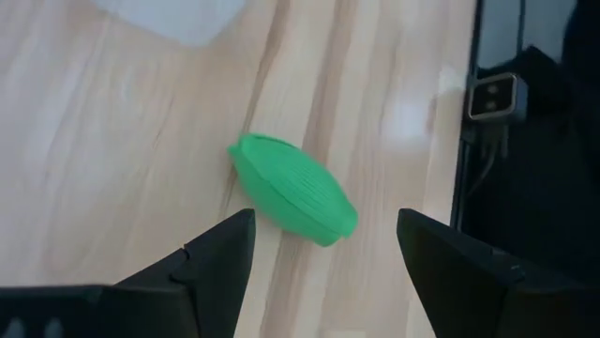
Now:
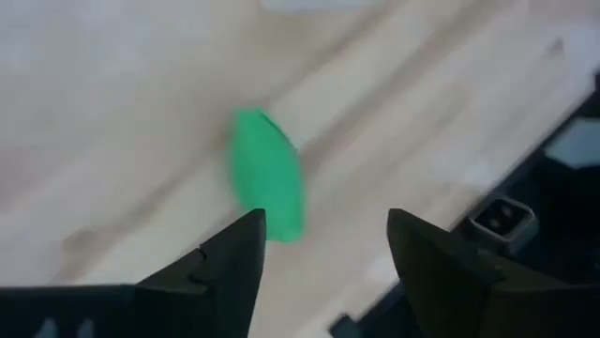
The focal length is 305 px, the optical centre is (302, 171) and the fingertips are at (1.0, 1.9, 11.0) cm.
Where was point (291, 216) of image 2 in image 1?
[339, 203]
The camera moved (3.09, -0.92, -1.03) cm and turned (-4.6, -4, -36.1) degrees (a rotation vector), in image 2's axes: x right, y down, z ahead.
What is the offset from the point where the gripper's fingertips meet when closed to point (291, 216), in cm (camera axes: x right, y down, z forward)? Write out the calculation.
Same point in image 1: (339, 203)
Lens distortion: small
Without the rotation = (339, 203) rotated by (4.6, 4, 36.1) degrees = (340, 202)
Parallax in x = 340 - 291 = 49 px
Pixels from centre = 340 - 302 = 38 px
Depth = (focal length * move right - pixels from centre * move ahead) / parallax = (305 * 3.09 - 38 * (-1.03)) / 49 = (942.45 - (-39.14)) / 49 = 981.59 / 49 = 20.0 cm
Right of the camera = (x - centre x) * depth / focal length = (291 - 302) * 20.0 / 305 = -0.7 cm
Down from the camera = (y - centre y) * depth / focal length = (216 - 171) * 20.0 / 305 = 3.0 cm
From the fingertips = (right, down, depth) - fingertips = (-0.7, 3.0, 20.0) - (1.0, 1.9, 11.0) = (-1.7, 1.1, 9.0) cm
Between the fingers? no
